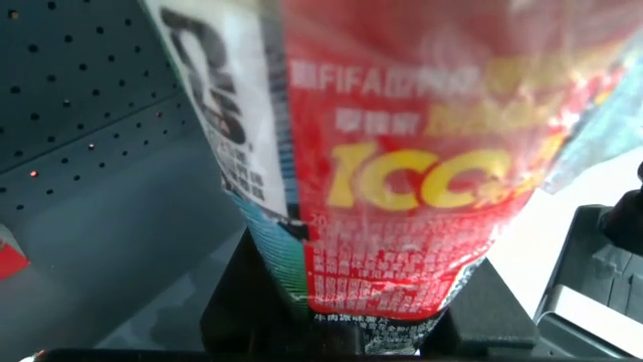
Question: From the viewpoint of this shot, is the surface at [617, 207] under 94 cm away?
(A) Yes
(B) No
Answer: (A) Yes

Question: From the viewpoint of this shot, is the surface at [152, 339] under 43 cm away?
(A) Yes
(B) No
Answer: (A) Yes

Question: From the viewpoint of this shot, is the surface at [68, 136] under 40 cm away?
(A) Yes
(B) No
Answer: (A) Yes

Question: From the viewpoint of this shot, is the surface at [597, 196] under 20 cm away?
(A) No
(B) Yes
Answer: (A) No

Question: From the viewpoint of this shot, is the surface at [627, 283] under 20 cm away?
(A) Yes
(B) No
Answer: (B) No

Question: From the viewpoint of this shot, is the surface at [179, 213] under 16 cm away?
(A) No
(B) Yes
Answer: (A) No

